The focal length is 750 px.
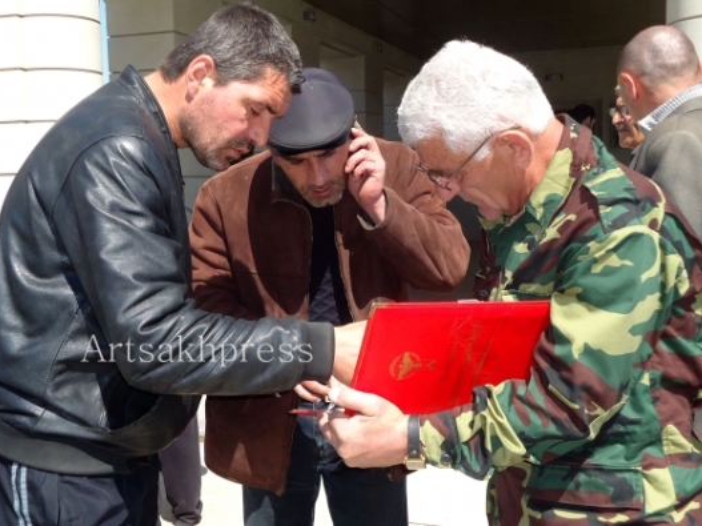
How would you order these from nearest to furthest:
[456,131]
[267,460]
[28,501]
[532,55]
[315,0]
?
[456,131], [28,501], [267,460], [315,0], [532,55]

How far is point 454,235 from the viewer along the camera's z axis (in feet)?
7.28

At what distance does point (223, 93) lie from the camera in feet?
5.62

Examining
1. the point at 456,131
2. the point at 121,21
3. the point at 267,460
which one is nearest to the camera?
the point at 456,131

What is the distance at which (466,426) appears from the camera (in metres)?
1.36

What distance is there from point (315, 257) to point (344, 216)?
172mm

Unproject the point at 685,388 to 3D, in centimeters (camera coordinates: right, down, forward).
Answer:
(64, 24, 142)

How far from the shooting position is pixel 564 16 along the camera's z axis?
1347 centimetres

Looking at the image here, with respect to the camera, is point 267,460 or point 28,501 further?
point 267,460

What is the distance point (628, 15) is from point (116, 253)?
13.7m

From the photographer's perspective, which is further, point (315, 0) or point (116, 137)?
point (315, 0)

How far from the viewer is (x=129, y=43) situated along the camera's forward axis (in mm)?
7956

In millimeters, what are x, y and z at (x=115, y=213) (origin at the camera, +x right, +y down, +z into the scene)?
(-455, -95, 1470)

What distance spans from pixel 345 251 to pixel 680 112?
1361 mm

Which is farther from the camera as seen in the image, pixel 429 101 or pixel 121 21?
pixel 121 21

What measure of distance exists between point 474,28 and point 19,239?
45.7 ft

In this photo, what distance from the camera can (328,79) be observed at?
2078 mm

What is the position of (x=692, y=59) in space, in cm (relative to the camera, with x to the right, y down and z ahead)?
(126, -75, 273)

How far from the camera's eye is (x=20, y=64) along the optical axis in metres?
6.83

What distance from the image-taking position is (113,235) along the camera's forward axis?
4.78ft

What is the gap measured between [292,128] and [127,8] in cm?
676

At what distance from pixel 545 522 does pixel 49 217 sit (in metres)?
1.16

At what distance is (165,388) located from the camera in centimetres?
152
